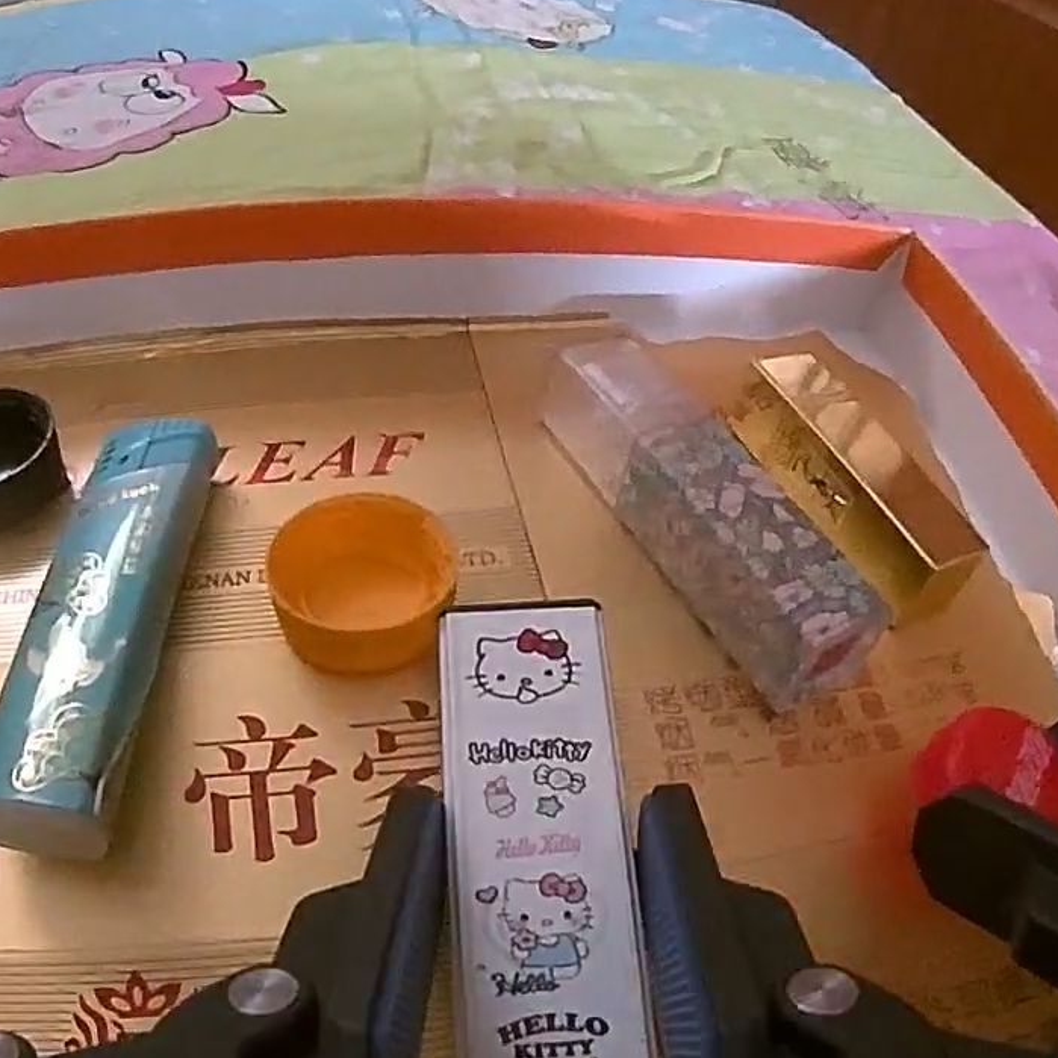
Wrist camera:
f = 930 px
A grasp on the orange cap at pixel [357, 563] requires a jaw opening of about 3 cm.
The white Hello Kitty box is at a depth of 11 cm.
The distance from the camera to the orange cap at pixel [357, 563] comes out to 15 cm.
